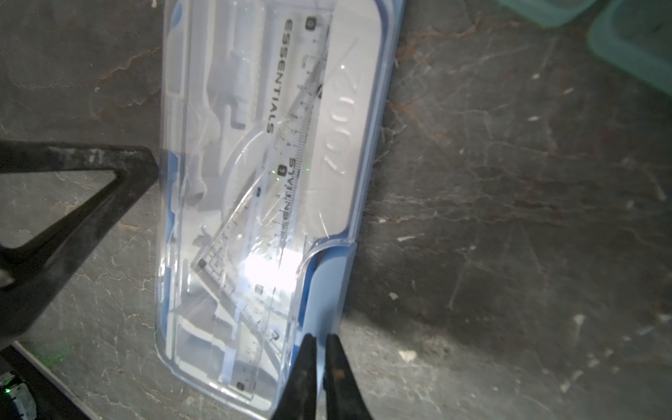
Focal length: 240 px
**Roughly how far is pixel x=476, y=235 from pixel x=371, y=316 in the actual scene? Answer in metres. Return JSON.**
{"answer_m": 0.06}

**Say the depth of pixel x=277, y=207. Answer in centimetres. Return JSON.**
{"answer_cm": 11}

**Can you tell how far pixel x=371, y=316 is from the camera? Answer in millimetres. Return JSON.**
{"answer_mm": 113}

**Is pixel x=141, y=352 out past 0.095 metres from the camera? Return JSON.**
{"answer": true}

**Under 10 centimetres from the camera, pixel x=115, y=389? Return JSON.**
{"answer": false}

